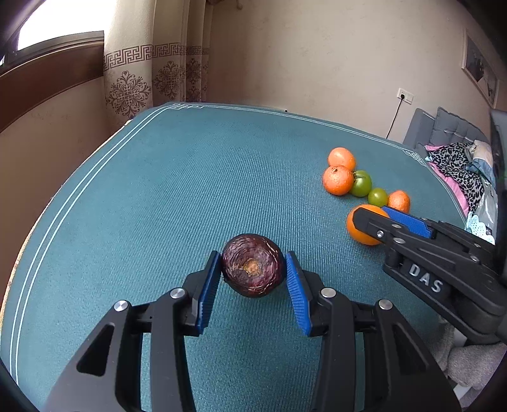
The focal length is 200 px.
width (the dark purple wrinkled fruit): 0.038 metres
